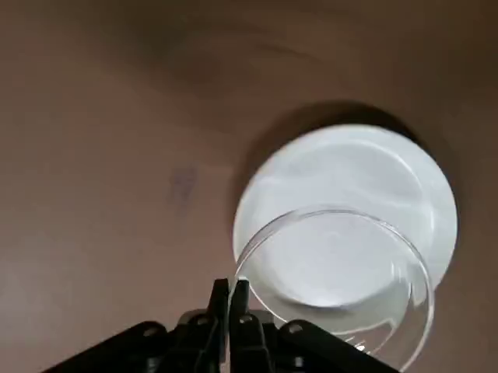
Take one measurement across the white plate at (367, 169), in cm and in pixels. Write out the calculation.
Real size ≈ 17.1 cm
Edge pixels: (248, 184), (456, 214)
Apparent size = sqrt((456 - 248)^2 + (214 - 184)^2) = 210 px
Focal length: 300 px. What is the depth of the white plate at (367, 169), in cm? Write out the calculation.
Depth = focal length * real size / apparent size = 300 * 17.1 / 210 = 24.4 cm
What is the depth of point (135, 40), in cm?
22.6
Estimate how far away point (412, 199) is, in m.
0.253
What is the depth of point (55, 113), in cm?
23.6
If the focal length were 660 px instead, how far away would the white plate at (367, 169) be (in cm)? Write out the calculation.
Depth = focal length * real size / apparent size = 660 * 17.1 / 210 = 53.7 cm
